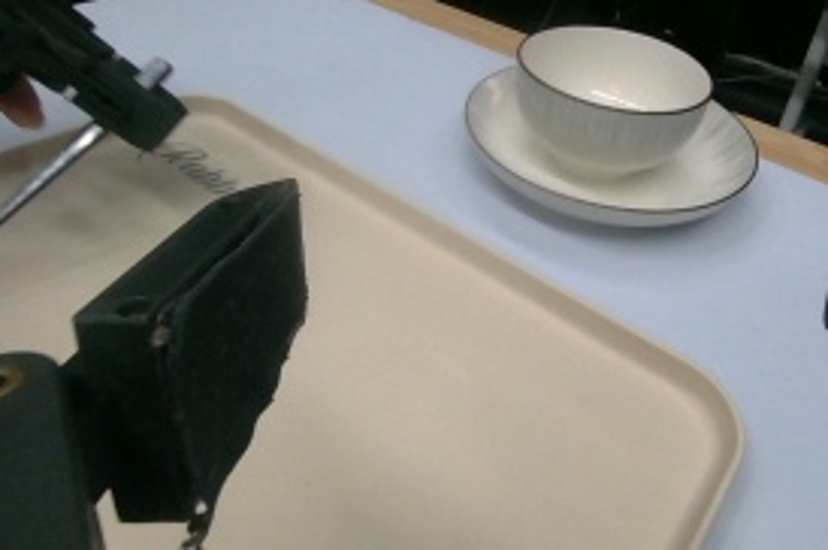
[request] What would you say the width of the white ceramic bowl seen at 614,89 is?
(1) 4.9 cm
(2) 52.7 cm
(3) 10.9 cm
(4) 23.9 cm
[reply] (3) 10.9 cm
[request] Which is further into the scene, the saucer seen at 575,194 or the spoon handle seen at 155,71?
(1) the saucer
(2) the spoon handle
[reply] (1) the saucer
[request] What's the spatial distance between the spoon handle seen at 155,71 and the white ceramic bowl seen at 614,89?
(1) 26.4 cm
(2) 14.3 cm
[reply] (1) 26.4 cm
